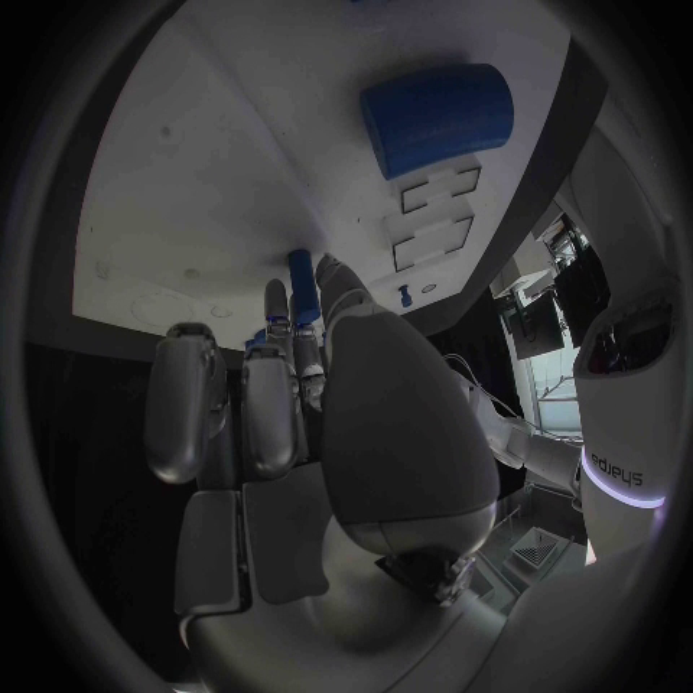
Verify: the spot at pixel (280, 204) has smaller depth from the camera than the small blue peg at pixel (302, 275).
yes
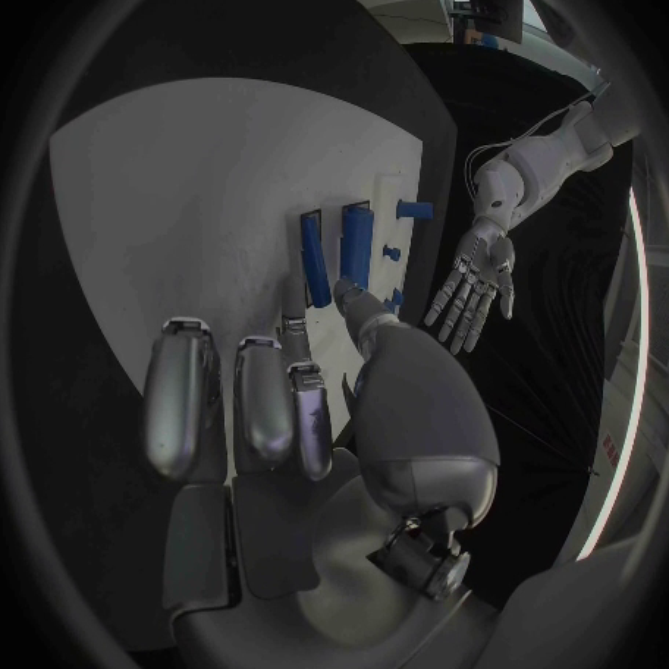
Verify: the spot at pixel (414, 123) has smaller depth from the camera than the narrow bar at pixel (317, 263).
no
